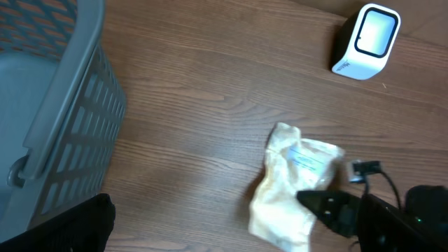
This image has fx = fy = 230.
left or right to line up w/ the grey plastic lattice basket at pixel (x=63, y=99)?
left
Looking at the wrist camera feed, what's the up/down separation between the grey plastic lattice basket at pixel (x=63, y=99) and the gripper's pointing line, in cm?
up: 1.9 cm
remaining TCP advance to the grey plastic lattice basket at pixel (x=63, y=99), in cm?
~8.1 cm
